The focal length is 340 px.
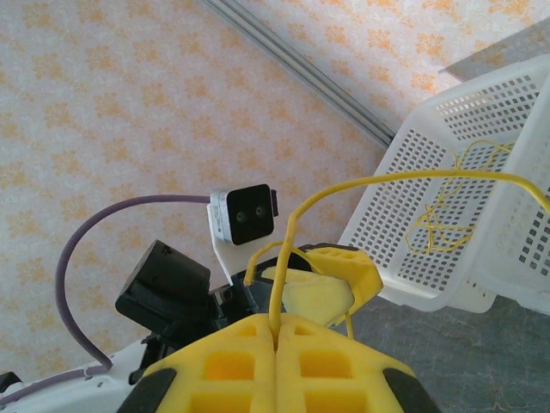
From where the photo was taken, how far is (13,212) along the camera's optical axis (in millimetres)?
631

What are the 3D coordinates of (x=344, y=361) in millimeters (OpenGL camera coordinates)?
(14, -33, -70)

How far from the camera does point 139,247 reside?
27.94 inches

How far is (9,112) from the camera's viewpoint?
24.72 inches

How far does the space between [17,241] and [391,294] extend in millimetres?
675

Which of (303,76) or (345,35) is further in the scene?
(303,76)

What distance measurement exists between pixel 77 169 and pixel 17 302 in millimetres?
275

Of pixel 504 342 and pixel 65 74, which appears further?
pixel 65 74

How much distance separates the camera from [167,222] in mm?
727

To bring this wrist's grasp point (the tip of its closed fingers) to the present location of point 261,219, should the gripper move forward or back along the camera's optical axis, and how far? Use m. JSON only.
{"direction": "forward", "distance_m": 0.167}

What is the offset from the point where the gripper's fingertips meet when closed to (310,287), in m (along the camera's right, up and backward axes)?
(0.018, -0.012, -0.095)

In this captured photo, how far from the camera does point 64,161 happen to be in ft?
2.17

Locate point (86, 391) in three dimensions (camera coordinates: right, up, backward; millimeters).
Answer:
(-187, -183, -324)

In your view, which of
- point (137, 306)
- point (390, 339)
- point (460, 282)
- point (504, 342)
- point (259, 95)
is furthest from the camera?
point (259, 95)

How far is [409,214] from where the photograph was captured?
594mm

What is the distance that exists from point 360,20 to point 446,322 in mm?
525

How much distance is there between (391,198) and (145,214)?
49.8 cm

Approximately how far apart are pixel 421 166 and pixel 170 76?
0.55 m

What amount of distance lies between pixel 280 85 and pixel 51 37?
1.568ft

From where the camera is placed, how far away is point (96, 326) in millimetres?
685

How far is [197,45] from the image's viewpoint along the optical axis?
74.2cm

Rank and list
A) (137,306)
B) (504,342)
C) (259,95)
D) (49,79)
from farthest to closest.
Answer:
(259,95), (49,79), (504,342), (137,306)

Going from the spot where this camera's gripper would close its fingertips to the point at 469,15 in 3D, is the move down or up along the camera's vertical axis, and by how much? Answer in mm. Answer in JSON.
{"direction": "up", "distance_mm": 314}

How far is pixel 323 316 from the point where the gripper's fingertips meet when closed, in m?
0.10

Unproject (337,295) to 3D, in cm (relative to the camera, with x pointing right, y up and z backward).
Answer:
(3.2, -5.1, -18.5)

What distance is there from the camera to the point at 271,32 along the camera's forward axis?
0.77 m
